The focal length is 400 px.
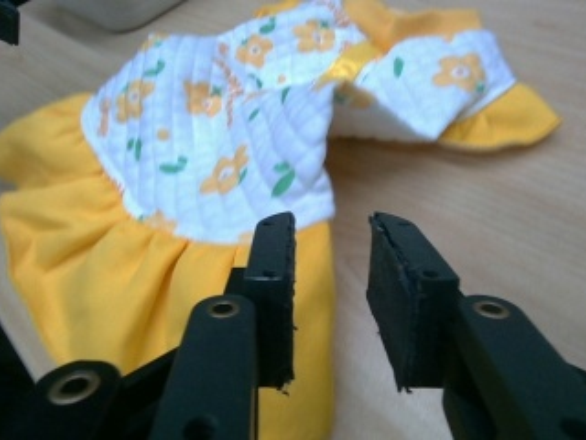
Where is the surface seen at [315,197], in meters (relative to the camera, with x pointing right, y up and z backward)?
(0.009, 0.009, -0.160)

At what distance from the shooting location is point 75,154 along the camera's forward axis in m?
0.23

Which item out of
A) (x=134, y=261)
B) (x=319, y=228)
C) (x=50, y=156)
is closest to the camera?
(x=319, y=228)

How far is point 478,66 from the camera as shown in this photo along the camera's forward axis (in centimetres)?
20.9

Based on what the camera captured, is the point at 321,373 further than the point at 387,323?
Yes

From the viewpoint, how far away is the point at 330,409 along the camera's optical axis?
139 millimetres

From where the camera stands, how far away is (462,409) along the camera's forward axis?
65 mm

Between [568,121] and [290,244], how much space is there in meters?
0.20

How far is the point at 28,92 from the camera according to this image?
34.4 centimetres

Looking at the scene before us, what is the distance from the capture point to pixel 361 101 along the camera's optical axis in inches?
6.93

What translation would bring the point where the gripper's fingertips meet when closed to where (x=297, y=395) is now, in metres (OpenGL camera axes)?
(-0.009, -0.045, -0.009)

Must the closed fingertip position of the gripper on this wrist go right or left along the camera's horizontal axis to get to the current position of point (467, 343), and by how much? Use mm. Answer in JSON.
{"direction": "right", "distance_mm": 18}

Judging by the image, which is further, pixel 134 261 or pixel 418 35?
pixel 418 35

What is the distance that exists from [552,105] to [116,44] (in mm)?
355

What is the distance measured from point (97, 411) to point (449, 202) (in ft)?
0.59

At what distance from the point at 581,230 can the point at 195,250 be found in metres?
0.17

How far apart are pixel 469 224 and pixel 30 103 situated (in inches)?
13.81

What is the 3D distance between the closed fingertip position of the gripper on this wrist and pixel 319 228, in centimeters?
4.3

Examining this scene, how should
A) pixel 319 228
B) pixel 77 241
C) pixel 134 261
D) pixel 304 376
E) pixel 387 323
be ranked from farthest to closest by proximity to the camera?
pixel 77 241
pixel 134 261
pixel 319 228
pixel 304 376
pixel 387 323

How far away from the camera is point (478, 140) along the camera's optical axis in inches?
7.97

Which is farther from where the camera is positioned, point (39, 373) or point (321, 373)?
point (39, 373)

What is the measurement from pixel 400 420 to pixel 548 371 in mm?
102

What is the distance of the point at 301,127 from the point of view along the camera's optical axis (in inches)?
6.59

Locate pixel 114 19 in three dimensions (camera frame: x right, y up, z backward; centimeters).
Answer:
(-16.5, 18.6, -36.7)

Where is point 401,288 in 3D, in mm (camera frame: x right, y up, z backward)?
(21, -14, -78)

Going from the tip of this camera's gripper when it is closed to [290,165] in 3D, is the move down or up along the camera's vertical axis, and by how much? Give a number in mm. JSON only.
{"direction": "up", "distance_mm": 31}

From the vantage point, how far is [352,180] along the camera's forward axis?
214 mm
